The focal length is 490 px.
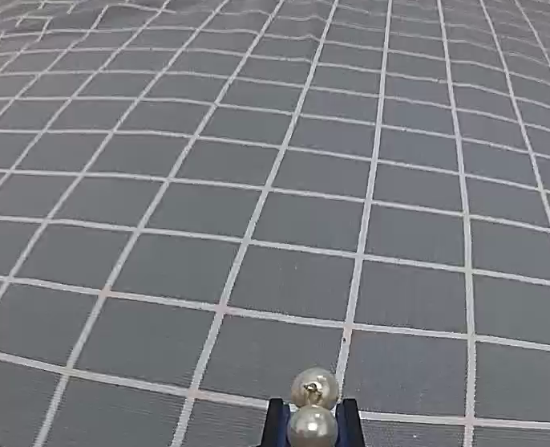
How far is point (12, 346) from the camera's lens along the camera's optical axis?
175 millimetres

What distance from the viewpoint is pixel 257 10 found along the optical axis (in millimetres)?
404

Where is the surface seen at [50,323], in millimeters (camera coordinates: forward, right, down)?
(183, -92, 38)

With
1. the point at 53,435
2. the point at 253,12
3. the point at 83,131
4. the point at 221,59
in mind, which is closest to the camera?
the point at 53,435

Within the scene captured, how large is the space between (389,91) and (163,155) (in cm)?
15.8

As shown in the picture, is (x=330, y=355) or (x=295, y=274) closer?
(x=330, y=355)

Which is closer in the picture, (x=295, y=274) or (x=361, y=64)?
(x=295, y=274)

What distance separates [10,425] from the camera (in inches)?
5.97

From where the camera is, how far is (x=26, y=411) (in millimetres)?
156

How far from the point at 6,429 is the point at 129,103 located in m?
0.211

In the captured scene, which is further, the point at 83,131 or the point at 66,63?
the point at 66,63

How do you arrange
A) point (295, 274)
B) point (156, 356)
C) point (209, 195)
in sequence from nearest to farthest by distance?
point (156, 356) < point (295, 274) < point (209, 195)

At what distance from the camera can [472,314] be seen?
19.0cm

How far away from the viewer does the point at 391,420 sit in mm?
157

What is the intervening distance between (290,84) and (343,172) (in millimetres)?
97

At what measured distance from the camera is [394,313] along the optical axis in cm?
19.0

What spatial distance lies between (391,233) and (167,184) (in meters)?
0.112

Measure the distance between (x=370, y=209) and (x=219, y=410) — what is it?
0.121m

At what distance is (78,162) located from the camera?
25.7 cm

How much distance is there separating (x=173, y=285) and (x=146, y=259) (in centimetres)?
2.0

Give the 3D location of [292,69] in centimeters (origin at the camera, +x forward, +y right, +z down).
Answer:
(33.6, 1.1, -10.9)

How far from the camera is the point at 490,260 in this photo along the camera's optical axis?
213mm

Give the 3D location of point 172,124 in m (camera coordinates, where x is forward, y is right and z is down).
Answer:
(0.281, -0.060, -0.058)
